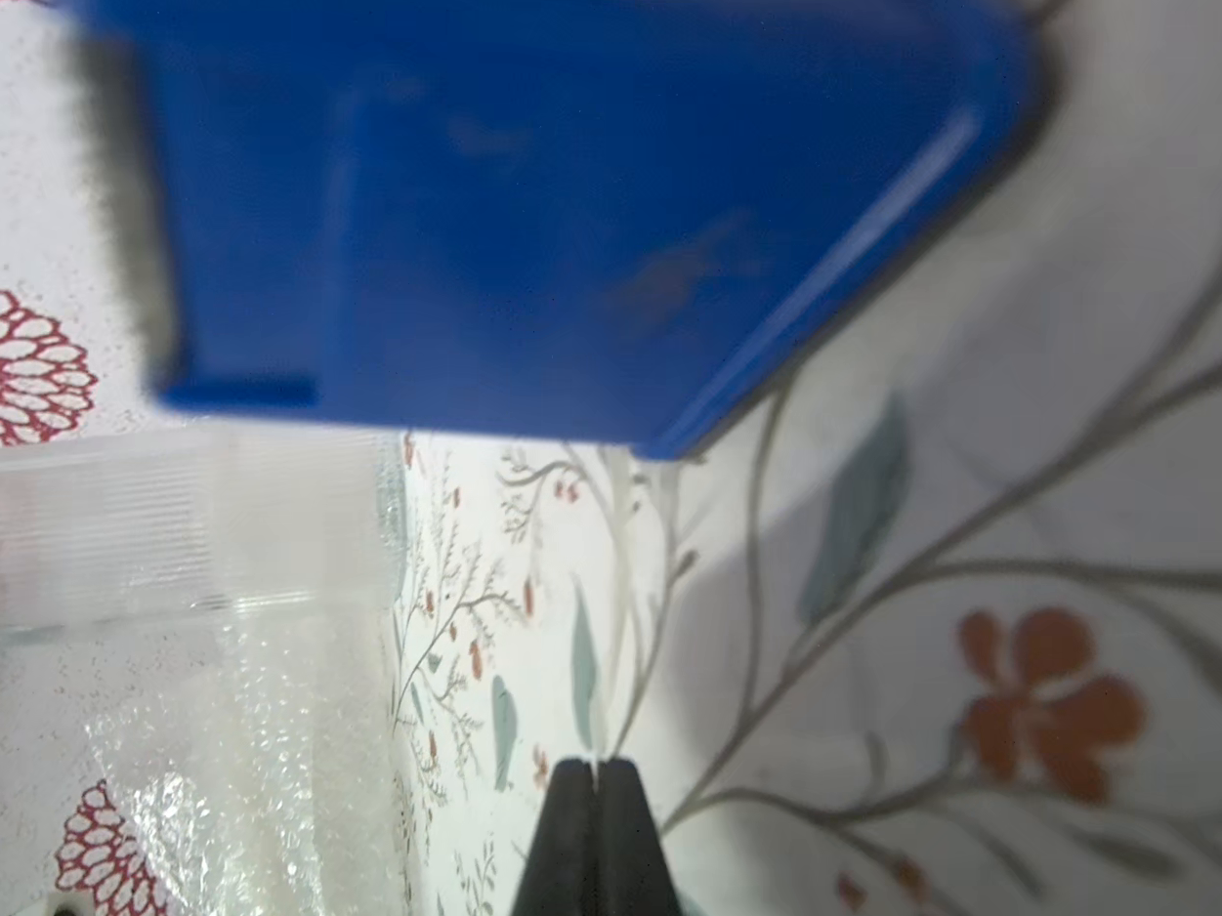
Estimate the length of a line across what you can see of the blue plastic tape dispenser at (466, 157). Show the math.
Actual size ≈ 6.1 cm
Endpoints: (151, 157), (1006, 157)
Size in pixels = 1006 − 151 = 855 px
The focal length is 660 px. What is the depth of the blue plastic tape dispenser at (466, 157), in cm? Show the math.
Depth = focal length × actual size / size in pixels = 660 × 6.1 / 855 = 4.7 cm
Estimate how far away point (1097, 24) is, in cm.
5.1
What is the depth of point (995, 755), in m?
0.060
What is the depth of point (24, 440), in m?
0.571
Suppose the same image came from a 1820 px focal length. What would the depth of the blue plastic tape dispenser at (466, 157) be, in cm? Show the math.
Depth = focal length × actual size / size in pixels = 1820 × 6.1 / 855 = 13.0 cm
